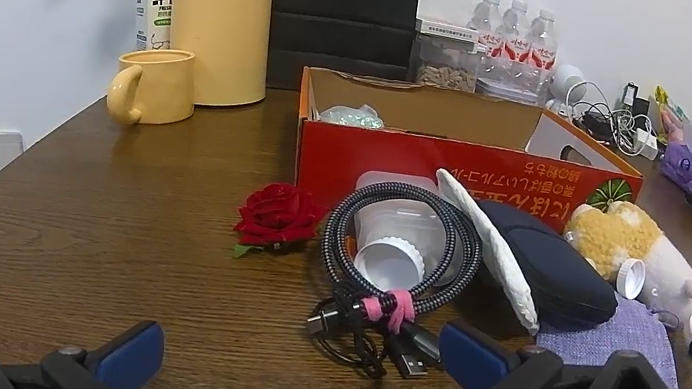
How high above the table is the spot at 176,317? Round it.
approximately 0 inches
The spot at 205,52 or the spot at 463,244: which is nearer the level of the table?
the spot at 463,244
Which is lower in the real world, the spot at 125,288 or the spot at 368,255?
the spot at 125,288
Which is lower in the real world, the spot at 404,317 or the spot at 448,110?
the spot at 404,317
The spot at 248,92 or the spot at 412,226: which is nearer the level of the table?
the spot at 248,92
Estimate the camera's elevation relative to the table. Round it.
approximately 6 inches
